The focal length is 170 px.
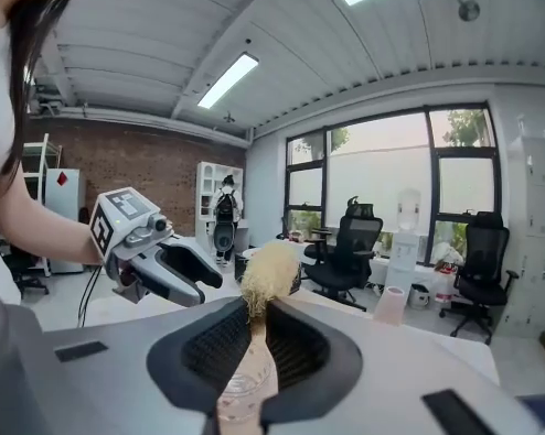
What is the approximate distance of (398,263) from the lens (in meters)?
1.592

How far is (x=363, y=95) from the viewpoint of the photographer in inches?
74.32

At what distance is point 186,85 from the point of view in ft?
5.657

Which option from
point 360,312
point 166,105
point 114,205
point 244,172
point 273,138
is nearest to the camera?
point 114,205

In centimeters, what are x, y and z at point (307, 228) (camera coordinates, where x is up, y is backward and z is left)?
(-21.7, -323.3, -68.0)

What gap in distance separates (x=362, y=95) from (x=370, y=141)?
706mm

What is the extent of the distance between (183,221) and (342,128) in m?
3.427

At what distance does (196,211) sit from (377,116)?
11.776 ft

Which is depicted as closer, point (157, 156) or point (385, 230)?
point (385, 230)

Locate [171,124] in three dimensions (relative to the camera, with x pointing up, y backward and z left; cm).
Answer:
(165.1, -241.5, 176.4)

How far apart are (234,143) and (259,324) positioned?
3836 mm

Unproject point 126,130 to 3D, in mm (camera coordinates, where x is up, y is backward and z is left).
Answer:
(1532, -2083, 2519)

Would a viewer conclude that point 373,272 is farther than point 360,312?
Yes

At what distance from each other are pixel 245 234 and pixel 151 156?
8.071 feet

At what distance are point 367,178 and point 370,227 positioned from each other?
1.145 m

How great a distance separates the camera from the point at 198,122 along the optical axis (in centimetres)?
305.0

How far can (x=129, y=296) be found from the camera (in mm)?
189

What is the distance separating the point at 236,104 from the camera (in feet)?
8.315

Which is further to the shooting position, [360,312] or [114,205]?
[360,312]

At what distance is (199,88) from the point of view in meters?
1.944

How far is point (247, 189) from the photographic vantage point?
151.51 inches

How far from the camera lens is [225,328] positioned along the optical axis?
0.075 metres

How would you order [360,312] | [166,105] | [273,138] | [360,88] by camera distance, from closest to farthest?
[360,312] → [360,88] → [166,105] → [273,138]
